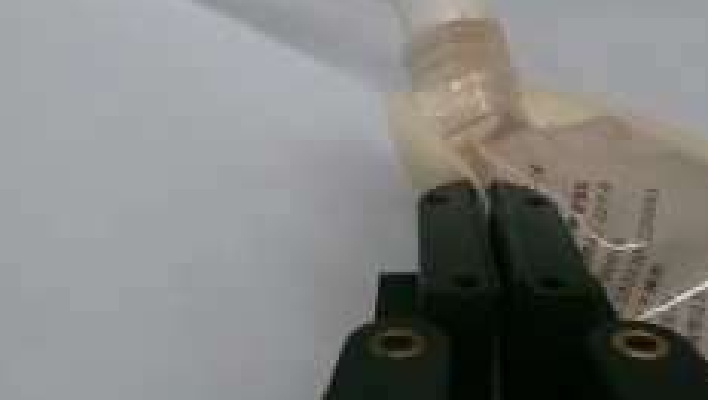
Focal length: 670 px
- far object point (x=245, y=111) vs point (x=611, y=236): point (x=245, y=111)
- pouch position in the image: (x=675, y=261)
